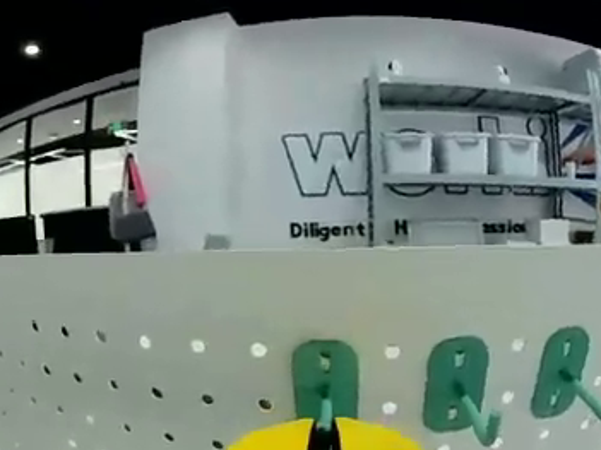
the white perforated mounting plate @ (113,394) distance from viewpoint - 0.15 metres
the green hook @ (322,384) distance from viewpoint - 0.13 metres
the spot at (245,195) distance from viewpoint - 2.61 metres
the spot at (411,137) distance from viewpoint - 1.89 metres
the spot at (586,365) distance from viewpoint - 0.11 metres
